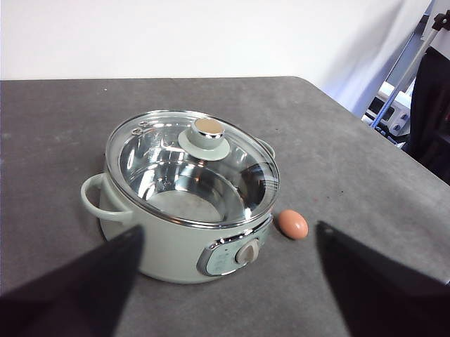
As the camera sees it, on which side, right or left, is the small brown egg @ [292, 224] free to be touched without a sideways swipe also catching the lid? Right
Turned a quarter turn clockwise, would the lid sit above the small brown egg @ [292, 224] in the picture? Yes
